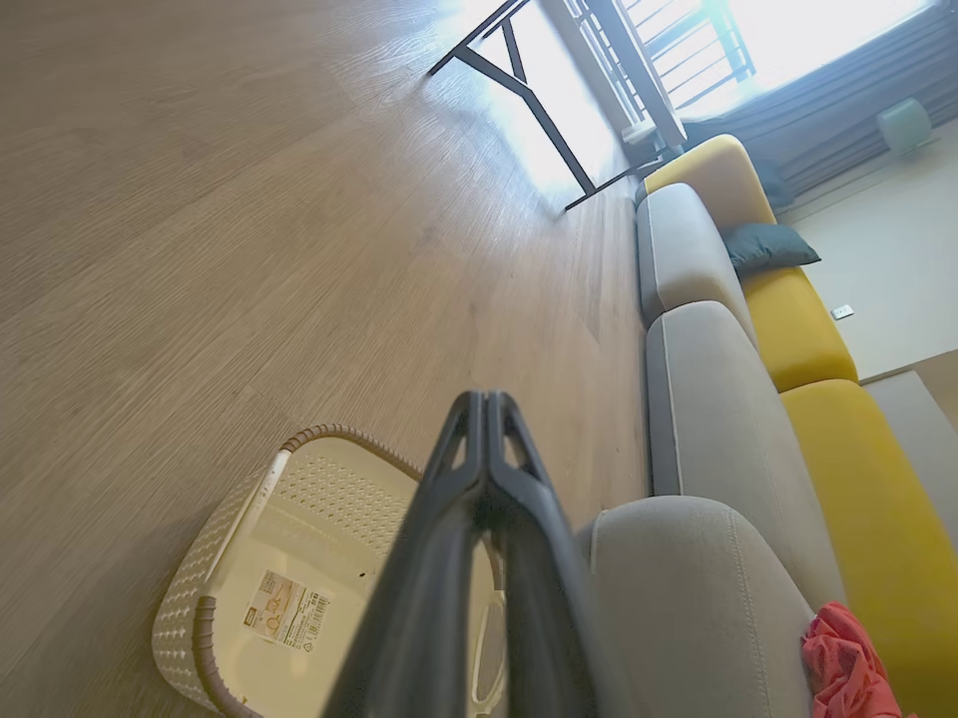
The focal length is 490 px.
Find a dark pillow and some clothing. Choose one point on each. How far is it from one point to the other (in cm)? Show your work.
Dark pillow: at (768, 246), depth ≈ 251.6 cm
Clothing: at (847, 663), depth ≈ 57.2 cm
Gap in the image plane ≈ 132.9 cm
Depth gap = 251.6 - 57.2 = 194.4 cm
Distance = √(gap in the image plane² + depth gap²) = √(132.9² + 194.4²) = 235.5 cm
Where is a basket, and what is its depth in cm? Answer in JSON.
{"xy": [213, 598], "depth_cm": 31.3}
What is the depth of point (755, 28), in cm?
296.9
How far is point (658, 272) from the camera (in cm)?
206.2
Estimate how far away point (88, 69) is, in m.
0.55
